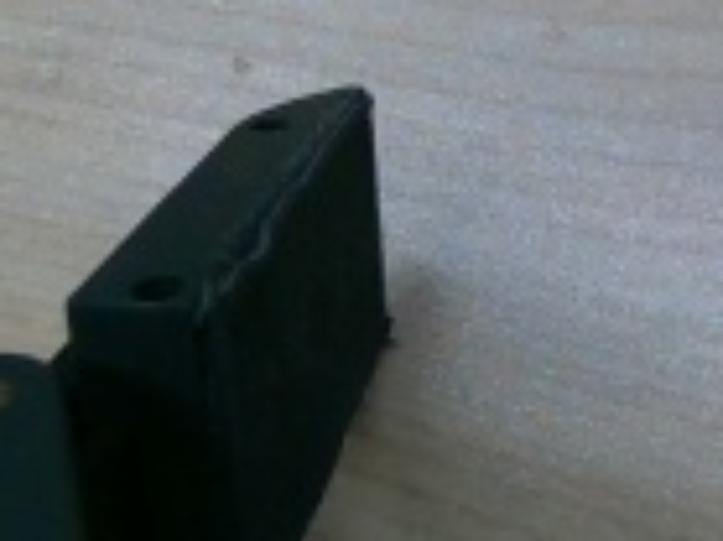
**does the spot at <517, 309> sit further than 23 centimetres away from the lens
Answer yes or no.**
no

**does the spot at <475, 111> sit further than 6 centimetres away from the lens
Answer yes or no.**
yes

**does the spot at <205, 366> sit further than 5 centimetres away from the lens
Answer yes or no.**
yes

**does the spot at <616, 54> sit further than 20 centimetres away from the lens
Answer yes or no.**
no

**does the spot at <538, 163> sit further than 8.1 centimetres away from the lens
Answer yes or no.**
yes

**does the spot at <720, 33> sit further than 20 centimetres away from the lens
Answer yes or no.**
no

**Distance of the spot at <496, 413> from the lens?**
roughly 10.4 centimetres

